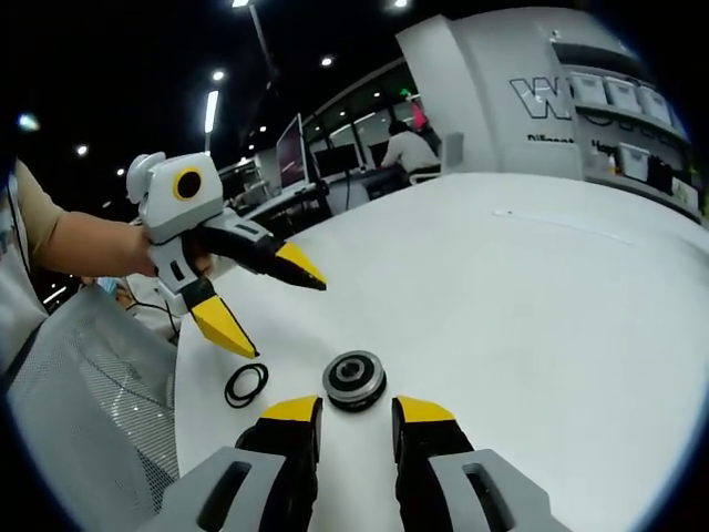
the spot at (372, 410) depth: 13.6 centimeters
3D distance between the spot at (198, 137) and the spot at (321, 389): 426.9 centimeters
farther from lens, the spot at (452, 288) or the spot at (240, 156): the spot at (240, 156)
